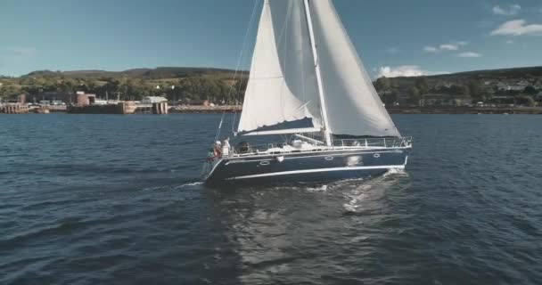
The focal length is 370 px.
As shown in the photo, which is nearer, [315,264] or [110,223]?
[315,264]

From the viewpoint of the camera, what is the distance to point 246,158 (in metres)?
23.9

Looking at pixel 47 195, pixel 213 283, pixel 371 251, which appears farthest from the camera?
pixel 47 195

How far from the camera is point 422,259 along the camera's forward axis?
46.0 feet

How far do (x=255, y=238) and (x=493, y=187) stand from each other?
19.2 metres

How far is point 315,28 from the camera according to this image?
26328mm

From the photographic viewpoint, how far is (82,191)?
80.0 ft

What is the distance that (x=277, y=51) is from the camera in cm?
2583

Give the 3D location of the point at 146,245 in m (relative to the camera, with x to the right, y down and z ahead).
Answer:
(-5.19, 4.30, 15.39)

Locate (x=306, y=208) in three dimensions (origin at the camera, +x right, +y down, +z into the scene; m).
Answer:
(1.95, 3.68, 20.44)

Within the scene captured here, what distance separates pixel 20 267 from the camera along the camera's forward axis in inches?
520

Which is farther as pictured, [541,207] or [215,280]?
[541,207]

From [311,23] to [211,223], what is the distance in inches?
616

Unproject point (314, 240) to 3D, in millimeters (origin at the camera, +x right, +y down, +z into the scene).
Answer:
(1885, 4255, 16062)

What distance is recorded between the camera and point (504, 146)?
49.8 meters

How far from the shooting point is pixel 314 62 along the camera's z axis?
25641mm

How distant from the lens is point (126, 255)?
1434 centimetres

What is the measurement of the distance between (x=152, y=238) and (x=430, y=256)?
455 inches

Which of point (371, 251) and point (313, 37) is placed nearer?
point (371, 251)

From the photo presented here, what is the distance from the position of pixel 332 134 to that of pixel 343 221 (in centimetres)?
948

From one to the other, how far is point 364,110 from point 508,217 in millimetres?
11013

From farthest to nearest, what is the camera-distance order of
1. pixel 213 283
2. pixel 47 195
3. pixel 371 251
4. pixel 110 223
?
1. pixel 47 195
2. pixel 110 223
3. pixel 371 251
4. pixel 213 283

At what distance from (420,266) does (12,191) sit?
2545 centimetres
